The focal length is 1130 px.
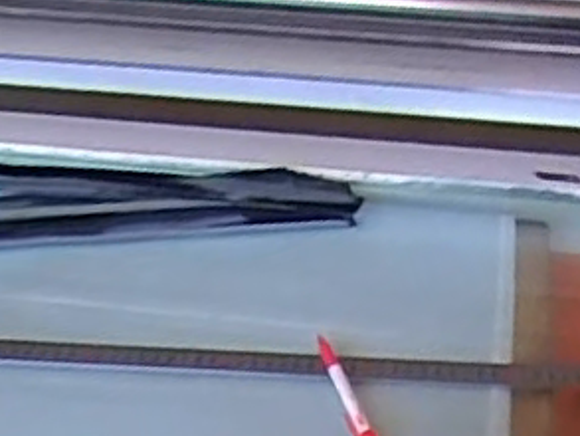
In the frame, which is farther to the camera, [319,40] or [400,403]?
[319,40]

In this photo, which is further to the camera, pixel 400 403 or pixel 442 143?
pixel 442 143

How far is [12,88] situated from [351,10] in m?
0.369

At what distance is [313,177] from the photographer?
3.605 ft

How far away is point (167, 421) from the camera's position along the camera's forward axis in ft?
2.475

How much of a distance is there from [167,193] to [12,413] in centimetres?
34.7

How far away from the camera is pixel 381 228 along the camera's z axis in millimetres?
1028

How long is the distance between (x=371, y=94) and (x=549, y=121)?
0.177 meters

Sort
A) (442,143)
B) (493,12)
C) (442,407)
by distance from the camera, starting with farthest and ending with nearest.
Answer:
(442,143), (493,12), (442,407)

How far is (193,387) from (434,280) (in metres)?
0.350

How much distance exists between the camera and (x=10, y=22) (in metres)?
1.134

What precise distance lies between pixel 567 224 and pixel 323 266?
238mm

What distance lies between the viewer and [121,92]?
1.171m

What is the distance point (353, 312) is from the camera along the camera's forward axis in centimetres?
108.6

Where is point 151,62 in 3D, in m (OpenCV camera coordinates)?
(-0.131, -0.148, 1.102)

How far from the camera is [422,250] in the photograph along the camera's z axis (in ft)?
3.448

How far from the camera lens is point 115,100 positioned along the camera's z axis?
1191 mm

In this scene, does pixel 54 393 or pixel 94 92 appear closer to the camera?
pixel 54 393

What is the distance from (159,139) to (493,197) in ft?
1.144

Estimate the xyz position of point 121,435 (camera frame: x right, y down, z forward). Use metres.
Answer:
(-0.107, 0.139, 0.741)

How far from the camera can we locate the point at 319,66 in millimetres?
1071

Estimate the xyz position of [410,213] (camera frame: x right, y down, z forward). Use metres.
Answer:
(0.112, -0.005, 1.047)

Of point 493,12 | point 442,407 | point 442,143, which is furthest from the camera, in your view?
point 442,143
